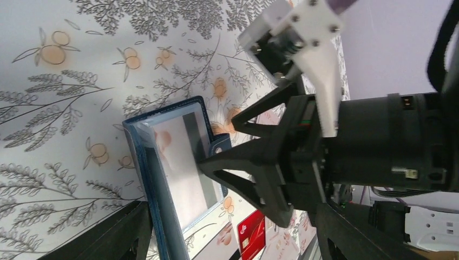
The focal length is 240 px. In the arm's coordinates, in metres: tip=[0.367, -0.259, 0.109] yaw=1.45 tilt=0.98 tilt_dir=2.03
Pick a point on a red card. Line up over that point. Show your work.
Red card: pixel (250, 227)
Spot straight below the gripper: (120, 184)
Error right in the image ≈ 0.154 m
Error up in the image ≈ -0.076 m
Image right, in the arm's axes = (cos(yaw), sin(yaw)) = (cos(1.45), sin(1.45)) = (0.121, 0.993)
Image up, in the arm's axes = (-sin(yaw), cos(yaw)) = (-0.993, 0.121)
Move = error right * image right + error up * image up = 0.154 * (0.121, 0.993) + (-0.076) * (-0.993, 0.121) = (0.094, 0.144) m
New position = tip + move = (0.367, -0.259) + (0.094, 0.144) = (0.461, -0.115) m
Distance to move = sqrt(0.094^2 + 0.144^2) = 0.172 m
Lined up to begin with (within 0.02 m)? 0.172 >= 0.02, so no
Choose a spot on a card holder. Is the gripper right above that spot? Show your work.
Card holder: pixel (174, 127)
Spot straight below the gripper: (120, 184)
Error right in the image ≈ 0.041 m
Error up in the image ≈ 0.040 m
Image right, in the arm's axes = (cos(yaw), sin(yaw)) = (cos(1.45), sin(1.45)) = (0.121, 0.993)
Image up, in the arm's axes = (-sin(yaw), cos(yaw)) = (-0.993, 0.121)
Move = error right * image right + error up * image up = 0.041 * (0.121, 0.993) + 0.040 * (-0.993, 0.121) = (-0.035, 0.046) m
New position = tip + move = (0.367, -0.259) + (-0.035, 0.046) = (0.332, -0.213) m
Distance to move = sqrt((-0.035)^2 + 0.046^2) = 0.058 m
Lined up (within 0.02 m)? 0.058 >= 0.02, so no
